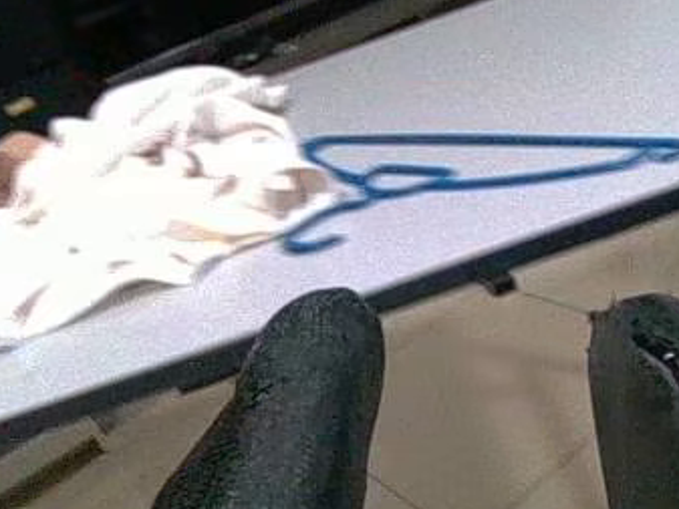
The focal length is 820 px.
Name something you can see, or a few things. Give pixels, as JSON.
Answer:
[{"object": "hanger", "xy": [474, 163]}]

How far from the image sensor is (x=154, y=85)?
0.728 meters

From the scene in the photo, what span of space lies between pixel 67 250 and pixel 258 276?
0.164m

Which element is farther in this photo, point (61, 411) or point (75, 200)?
point (75, 200)

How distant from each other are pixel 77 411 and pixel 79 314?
9.7 centimetres

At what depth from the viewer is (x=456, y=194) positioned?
0.480 m

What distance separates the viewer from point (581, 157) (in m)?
0.459

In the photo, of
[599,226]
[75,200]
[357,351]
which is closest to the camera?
[357,351]

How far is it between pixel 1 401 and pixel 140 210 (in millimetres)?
167

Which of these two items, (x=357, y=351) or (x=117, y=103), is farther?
(x=117, y=103)

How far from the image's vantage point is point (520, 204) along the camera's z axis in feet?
1.416

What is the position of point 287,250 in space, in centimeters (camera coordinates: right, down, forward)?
(-3.0, -0.2, 49.3)

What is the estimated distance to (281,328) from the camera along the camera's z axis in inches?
3.34

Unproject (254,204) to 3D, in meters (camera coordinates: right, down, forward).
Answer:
(-0.054, -0.033, 0.544)

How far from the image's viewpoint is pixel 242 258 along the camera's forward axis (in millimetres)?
508

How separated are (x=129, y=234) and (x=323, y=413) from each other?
0.498 metres

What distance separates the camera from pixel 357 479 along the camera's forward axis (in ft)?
0.242

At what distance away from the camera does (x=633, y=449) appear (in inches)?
3.09
